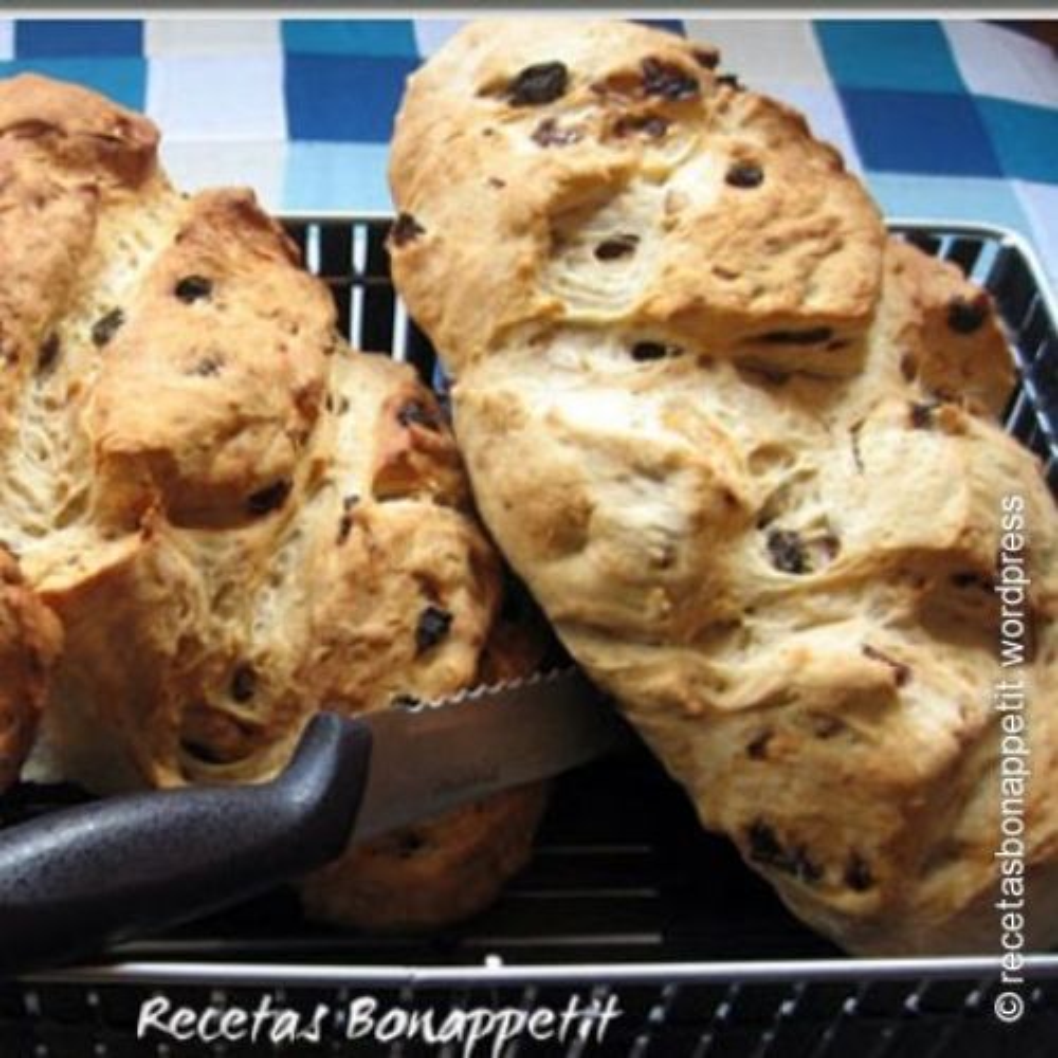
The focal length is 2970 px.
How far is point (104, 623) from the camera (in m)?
0.60
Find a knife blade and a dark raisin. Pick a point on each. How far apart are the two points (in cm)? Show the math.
Knife blade: pixel (481, 745), depth ≈ 61.3 cm
Dark raisin: pixel (798, 337), depth ≈ 62.4 cm
Offset across the image ≈ 10.8 cm
Depth offset = 62.4 - 61.3 = 1.1 cm
Distance = √(offset across the image² + depth offset²) = √(10.8² + 1.1²) = 10.9 cm
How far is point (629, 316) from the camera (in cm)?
61.9
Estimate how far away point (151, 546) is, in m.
0.60
